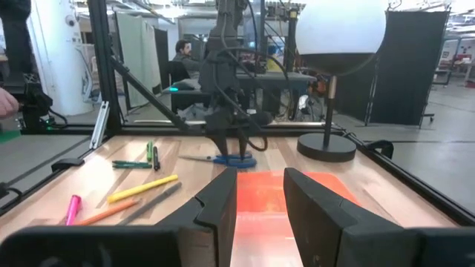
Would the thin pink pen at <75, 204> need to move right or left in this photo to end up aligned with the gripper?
right

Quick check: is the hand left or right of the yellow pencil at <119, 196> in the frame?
right

